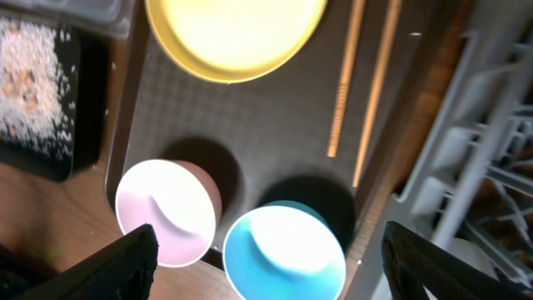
(1) Is the target, the light blue bowl seen at (281, 253), left or right of where the fingers are? Return JSON.
Solution: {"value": "right"}
(2) how far do I still have to push forward to be even with the light blue bowl seen at (281, 253)
Measure in meters. Roughly is fine. Return JSON.
Solution: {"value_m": 0.16}
(3) What's the remaining forward stroke to the brown tray seen at (246, 128)? Measure in meters. Roughly is fine. Return JSON.
Solution: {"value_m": 0.21}
(4) Is the brown tray seen at (246, 128) left or right of the robot hand? Return JSON.
Solution: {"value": "left"}
